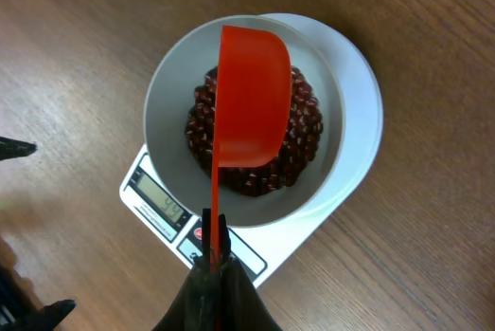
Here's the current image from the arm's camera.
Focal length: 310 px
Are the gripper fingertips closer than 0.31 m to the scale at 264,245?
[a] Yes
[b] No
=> [a]
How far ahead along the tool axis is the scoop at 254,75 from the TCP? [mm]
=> 21 mm
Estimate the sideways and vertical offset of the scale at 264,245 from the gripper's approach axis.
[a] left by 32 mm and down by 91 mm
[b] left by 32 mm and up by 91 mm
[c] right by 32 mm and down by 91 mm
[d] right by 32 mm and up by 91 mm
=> [c]
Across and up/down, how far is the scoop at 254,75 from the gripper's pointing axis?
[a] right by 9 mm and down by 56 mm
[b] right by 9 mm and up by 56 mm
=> [b]
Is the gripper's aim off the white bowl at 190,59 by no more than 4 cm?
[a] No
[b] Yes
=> [a]
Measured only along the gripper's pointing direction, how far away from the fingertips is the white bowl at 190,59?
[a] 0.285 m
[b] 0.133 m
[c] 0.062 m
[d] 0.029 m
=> [b]
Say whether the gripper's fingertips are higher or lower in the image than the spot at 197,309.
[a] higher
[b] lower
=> [a]
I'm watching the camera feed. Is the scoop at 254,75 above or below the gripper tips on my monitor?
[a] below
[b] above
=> [b]
